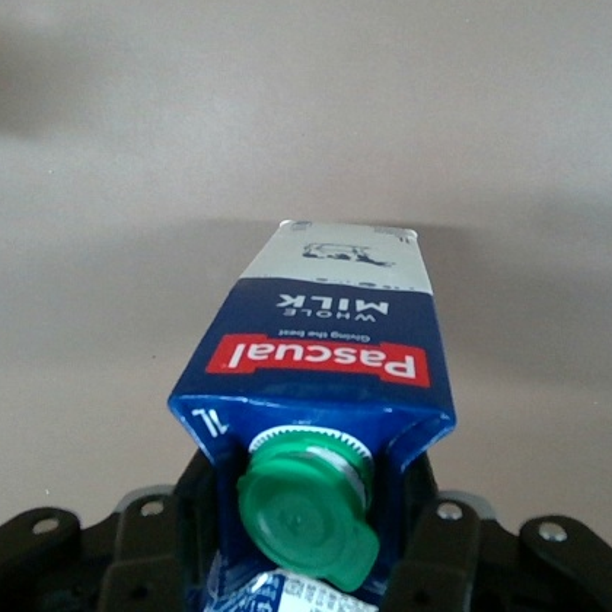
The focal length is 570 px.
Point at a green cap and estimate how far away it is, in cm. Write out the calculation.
Pixel: (305, 487)
Endpoints: (308, 429), (308, 574)
Span in the image = 574 - 429 = 145 px
Actual span: about 3.2 cm
Depth = focal length * actual span / span in the image = 570 * 3.2 / 145 = 12.6 cm
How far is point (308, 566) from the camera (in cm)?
12.5
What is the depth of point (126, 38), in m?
0.402
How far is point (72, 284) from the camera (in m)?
0.434
